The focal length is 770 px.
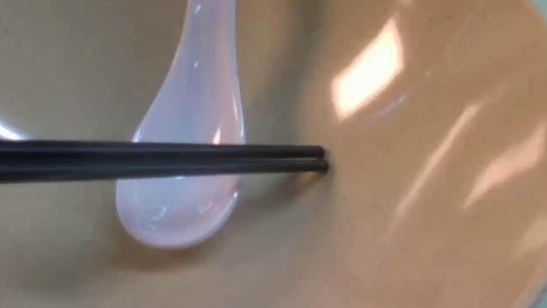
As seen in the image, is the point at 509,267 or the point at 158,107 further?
the point at 158,107

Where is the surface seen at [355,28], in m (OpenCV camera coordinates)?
(0.027, -0.042, 0.257)

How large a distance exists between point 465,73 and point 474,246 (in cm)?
6.3

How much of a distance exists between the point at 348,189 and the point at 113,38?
0.09m

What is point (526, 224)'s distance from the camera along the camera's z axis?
0.567 feet

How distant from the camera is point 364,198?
0.23 meters

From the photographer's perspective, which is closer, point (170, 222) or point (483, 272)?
point (483, 272)

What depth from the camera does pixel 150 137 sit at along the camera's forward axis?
0.25 m

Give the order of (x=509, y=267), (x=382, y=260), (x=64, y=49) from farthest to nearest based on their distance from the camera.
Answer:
(x=64, y=49), (x=382, y=260), (x=509, y=267)

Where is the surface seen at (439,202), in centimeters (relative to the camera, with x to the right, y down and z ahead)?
(4.5, 1.4, 21.0)

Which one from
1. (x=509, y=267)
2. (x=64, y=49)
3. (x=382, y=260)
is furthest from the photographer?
(x=64, y=49)

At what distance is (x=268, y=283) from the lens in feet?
0.74

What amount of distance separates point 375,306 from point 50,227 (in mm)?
102

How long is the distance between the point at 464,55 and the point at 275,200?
0.246 feet

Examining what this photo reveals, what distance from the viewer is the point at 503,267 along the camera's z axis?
0.17 metres

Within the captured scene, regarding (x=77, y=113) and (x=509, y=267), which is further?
(x=77, y=113)

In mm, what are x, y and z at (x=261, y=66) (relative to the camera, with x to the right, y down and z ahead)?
(-4, -30, 270)

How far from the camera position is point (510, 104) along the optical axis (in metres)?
0.21

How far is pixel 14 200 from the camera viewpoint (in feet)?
0.80

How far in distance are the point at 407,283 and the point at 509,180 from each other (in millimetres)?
37

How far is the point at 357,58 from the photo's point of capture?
0.842 feet

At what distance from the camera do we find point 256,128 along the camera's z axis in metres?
0.27
